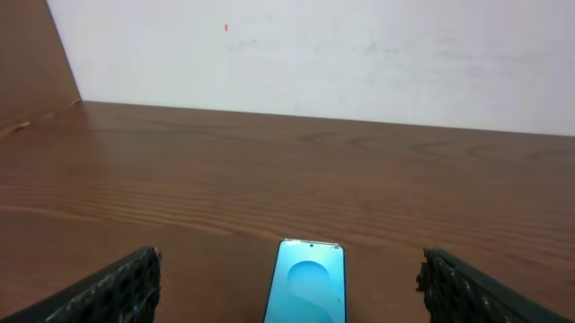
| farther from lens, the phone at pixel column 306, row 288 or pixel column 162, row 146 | Pixel column 162, row 146 |
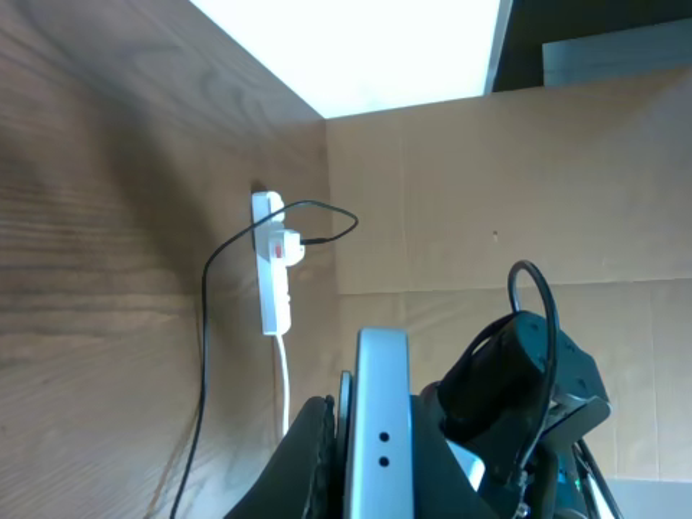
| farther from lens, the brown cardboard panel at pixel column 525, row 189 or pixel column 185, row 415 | The brown cardboard panel at pixel column 525, row 189 |
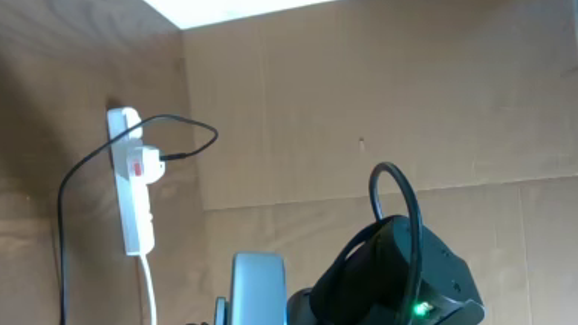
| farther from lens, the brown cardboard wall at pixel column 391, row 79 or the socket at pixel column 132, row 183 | The brown cardboard wall |
